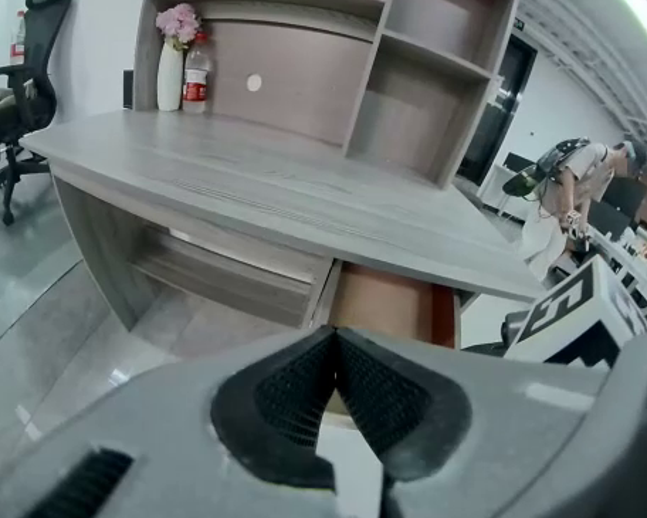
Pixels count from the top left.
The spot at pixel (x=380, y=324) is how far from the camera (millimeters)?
Approximately 310 mm.
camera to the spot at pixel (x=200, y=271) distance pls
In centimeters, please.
Approximately 64 cm.
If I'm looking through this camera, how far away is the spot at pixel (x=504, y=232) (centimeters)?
Approximately 242 cm.
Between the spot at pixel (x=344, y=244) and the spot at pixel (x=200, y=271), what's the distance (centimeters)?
Approximately 61 cm.
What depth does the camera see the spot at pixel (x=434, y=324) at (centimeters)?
Approximately 31 cm.
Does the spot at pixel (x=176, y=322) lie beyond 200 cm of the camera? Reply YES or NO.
NO.
